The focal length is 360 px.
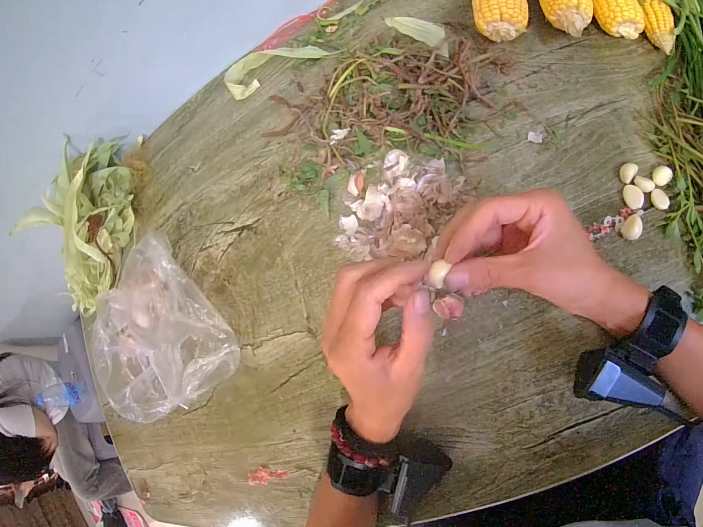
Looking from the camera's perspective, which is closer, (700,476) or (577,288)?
(577,288)

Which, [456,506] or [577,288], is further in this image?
[456,506]

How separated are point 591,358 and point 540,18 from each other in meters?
0.334

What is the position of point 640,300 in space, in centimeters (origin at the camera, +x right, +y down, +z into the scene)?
(18.9, 2.6, 18.4)

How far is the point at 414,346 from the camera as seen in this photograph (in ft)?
0.732

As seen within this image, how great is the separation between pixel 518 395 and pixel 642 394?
10.5 centimetres

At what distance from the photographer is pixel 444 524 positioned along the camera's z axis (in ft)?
1.356

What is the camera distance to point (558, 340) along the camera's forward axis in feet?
0.833

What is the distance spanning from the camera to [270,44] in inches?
16.28

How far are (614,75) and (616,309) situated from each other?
232 mm

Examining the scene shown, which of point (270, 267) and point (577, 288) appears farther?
point (270, 267)

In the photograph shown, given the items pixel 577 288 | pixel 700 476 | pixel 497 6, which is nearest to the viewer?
pixel 577 288

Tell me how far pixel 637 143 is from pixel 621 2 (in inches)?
5.58

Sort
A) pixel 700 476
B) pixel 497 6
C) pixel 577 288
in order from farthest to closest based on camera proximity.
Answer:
pixel 700 476, pixel 497 6, pixel 577 288

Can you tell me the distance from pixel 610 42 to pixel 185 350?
58.6 cm

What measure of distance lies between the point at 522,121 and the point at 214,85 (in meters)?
0.422

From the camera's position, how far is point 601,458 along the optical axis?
0.225 m

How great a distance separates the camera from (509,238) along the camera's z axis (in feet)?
0.795

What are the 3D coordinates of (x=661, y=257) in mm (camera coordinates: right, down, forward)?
(254, -5, 220)

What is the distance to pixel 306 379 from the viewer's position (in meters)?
0.347

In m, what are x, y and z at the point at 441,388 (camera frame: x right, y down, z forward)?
(0.074, 0.108, 0.290)

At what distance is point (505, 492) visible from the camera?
0.258 meters

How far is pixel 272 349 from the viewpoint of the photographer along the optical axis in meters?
0.365
